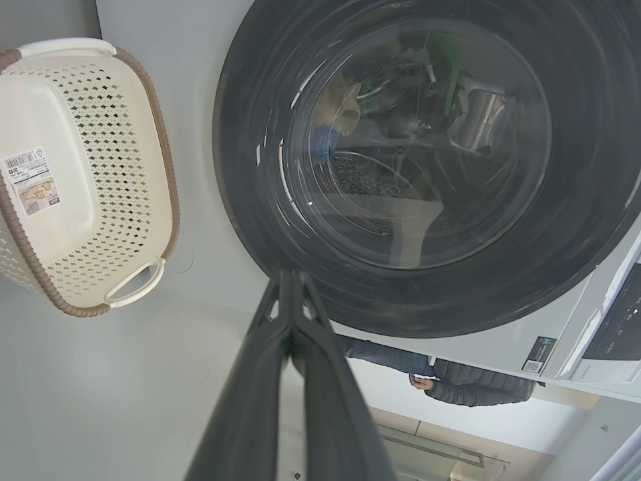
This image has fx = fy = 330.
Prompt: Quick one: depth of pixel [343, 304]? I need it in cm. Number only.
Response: 47.8

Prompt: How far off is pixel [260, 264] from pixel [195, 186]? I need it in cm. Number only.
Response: 15.2

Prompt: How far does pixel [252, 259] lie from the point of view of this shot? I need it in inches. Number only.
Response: 19.9

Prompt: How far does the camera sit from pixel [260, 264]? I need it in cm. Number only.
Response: 47.1

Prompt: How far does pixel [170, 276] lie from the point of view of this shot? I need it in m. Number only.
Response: 0.544

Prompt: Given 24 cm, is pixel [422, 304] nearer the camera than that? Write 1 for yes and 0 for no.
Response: 0

